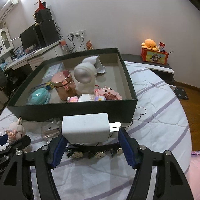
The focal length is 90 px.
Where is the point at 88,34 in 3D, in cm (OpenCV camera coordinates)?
(-13.7, -90.5, 106.7)

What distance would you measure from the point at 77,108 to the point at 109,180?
0.109m

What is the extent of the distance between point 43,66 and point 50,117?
0.830 ft

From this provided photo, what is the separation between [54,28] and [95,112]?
1.439 m

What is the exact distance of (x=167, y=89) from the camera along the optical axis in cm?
19.5

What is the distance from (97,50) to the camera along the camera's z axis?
278 mm

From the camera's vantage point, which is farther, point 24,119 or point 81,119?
point 24,119

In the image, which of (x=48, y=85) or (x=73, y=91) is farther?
(x=48, y=85)

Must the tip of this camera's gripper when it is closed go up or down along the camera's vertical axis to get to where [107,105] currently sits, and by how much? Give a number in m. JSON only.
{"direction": "up", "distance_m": 0.036}

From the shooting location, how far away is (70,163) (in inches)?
4.40

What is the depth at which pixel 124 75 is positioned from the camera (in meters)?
0.184

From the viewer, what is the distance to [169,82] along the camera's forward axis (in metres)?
0.868

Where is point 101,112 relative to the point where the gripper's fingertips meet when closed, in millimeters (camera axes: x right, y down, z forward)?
(10, -27, 3)

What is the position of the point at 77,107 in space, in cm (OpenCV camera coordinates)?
(-3.0, 0.9, 12.4)

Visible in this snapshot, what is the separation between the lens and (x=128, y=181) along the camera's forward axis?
8.6 cm

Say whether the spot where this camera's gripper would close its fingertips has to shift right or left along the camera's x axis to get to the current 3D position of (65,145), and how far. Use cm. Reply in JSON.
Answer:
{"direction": "left", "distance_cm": 2.8}

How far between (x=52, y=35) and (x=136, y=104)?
139.9 cm

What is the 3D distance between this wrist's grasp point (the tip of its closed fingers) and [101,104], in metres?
0.040

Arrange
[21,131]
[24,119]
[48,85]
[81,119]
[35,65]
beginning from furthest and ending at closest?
[35,65] > [48,85] > [24,119] > [21,131] > [81,119]

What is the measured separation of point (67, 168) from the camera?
0.347 ft

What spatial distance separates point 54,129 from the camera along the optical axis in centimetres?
13.9

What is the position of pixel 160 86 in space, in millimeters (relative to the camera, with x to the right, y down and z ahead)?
(150, -34, 200)

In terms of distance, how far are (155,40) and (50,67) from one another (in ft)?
4.238

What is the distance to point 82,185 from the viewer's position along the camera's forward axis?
0.284ft

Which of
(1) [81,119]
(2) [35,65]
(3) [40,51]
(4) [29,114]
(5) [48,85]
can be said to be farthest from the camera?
(2) [35,65]

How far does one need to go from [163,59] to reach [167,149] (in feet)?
3.807

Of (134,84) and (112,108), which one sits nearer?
(112,108)
